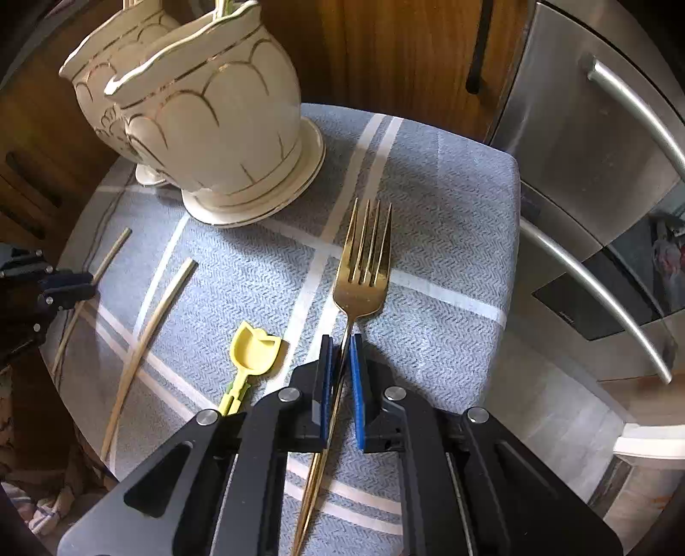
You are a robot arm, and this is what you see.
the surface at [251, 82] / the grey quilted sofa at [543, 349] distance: can't see any grey quilted sofa
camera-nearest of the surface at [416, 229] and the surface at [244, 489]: the surface at [244, 489]
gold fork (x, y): [364, 274]
